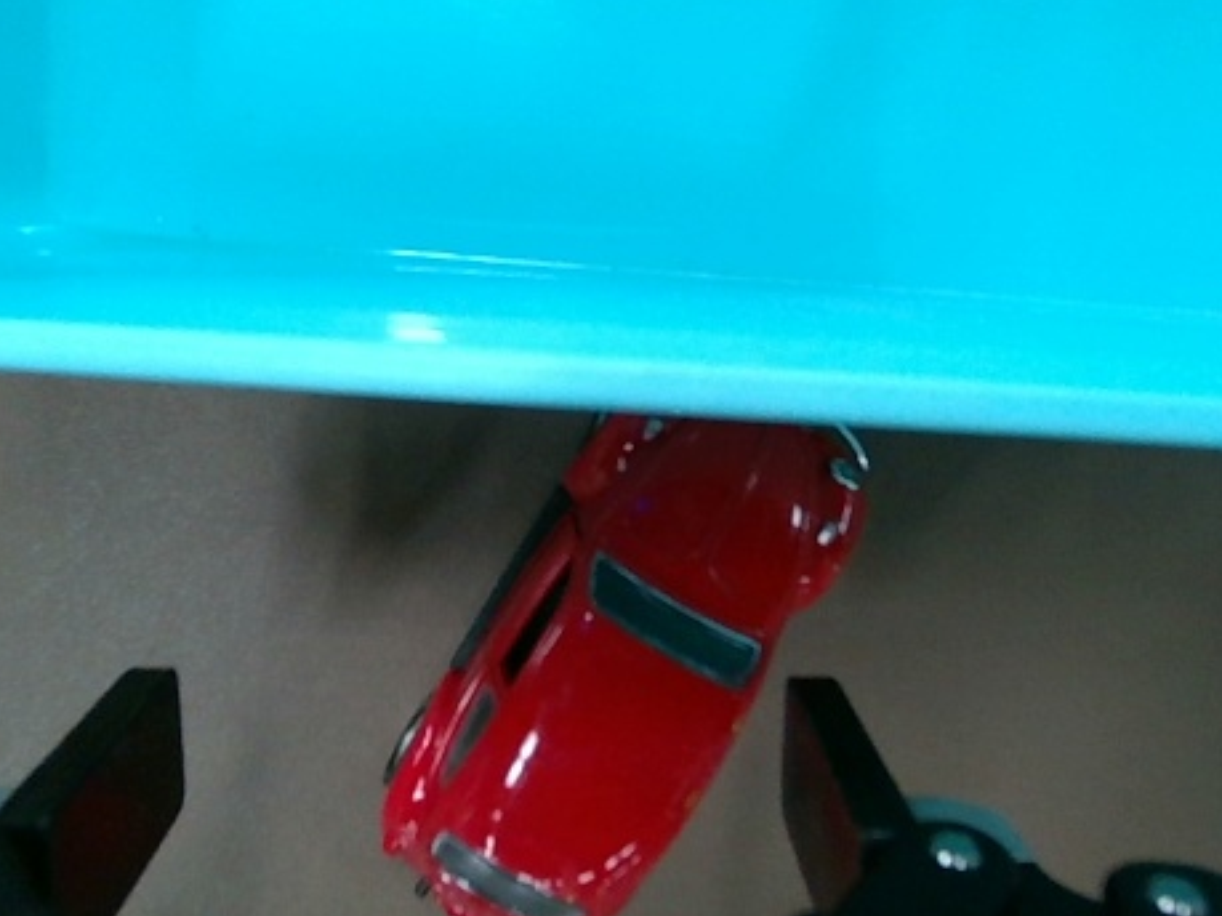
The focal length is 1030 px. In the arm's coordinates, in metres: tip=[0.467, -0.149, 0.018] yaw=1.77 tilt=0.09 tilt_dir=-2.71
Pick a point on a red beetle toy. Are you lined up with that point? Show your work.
Red beetle toy: at (557, 760)
Where the gripper would land: (492, 698)
Error right in the image ~ 0.011 m
Error up in the image ~ -0.008 m
Image right, in the arm's axes = (cos(yaw), sin(yaw)) = (cos(1.77), sin(1.77)) = (-0.198, 0.980)
Image up, in the arm's axes = (-sin(yaw), cos(yaw)) = (-0.980, -0.198)
Move = error right * image right + error up * image up = 0.011 * (-0.198, 0.980) + (-0.008) * (-0.980, -0.198) = (0.006, 0.012) m
New position = tip + move = (0.467, -0.149) + (0.006, 0.012) = (0.473, -0.137) m
Length of the move = sqrt(0.006**2 + 0.012**2) = 0.013 m
Lined up (within 0.02 m)? 0.013 < 0.02, so yes
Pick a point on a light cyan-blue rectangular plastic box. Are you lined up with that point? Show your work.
Light cyan-blue rectangular plastic box: at (858, 51)
Where the gripper would land: (492, 698)
Error right in the image ~ 0.065 m
Error up in the image ~ 0.106 m
Image right, in the arm's axes = (cos(yaw), sin(yaw)) = (cos(1.77), sin(1.77)) = (-0.198, 0.980)
Image up, in the arm's axes = (-sin(yaw), cos(yaw)) = (-0.980, -0.198)
Move = error right * image right + error up * image up = 0.065 * (-0.198, 0.980) + 0.106 * (-0.980, -0.198) = (-0.117, 0.043) m
New position = tip + move = (0.467, -0.149) + (-0.117, 0.043) = (0.350, -0.106) m
Length of the move = sqrt((-0.117)**2 + 0.043**2) = 0.125 m
Lined up (within 0.02 m)? 0.125 >= 0.02, so no
